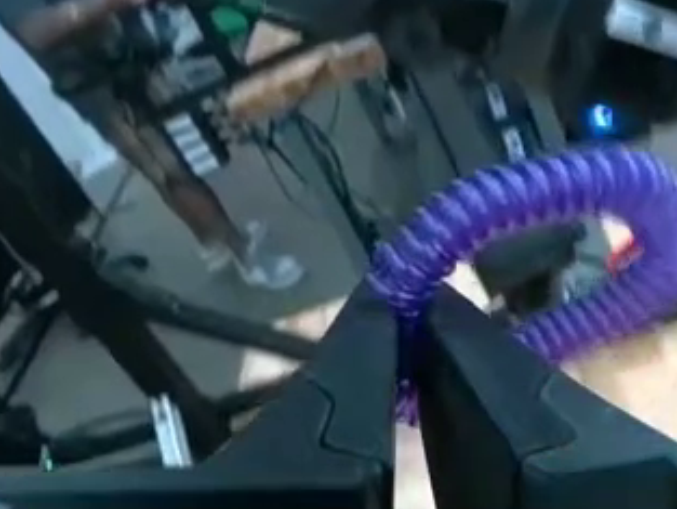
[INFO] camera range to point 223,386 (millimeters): 867
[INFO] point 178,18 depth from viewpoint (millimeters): 1903
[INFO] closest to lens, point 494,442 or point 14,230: point 494,442
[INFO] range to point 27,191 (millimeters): 575
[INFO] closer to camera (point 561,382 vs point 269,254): point 561,382
